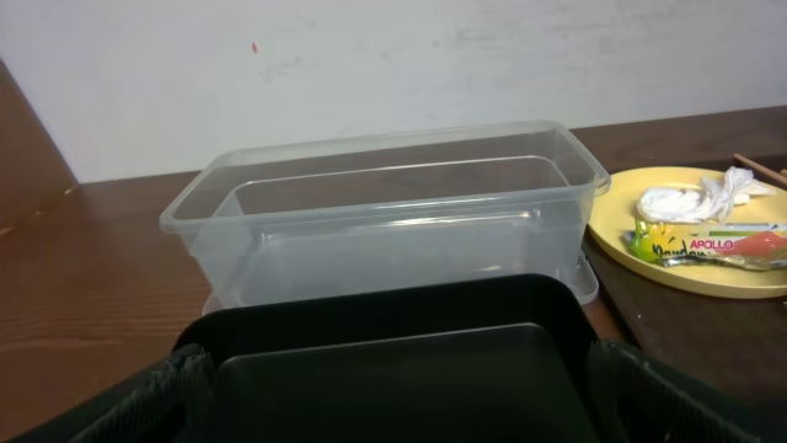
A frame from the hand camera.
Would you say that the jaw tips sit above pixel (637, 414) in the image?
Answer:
yes
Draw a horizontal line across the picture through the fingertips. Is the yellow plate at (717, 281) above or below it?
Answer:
above
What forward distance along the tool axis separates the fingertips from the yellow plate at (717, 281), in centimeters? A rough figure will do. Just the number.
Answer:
18
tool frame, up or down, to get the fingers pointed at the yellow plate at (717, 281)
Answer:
down
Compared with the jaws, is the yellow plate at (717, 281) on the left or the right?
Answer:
right
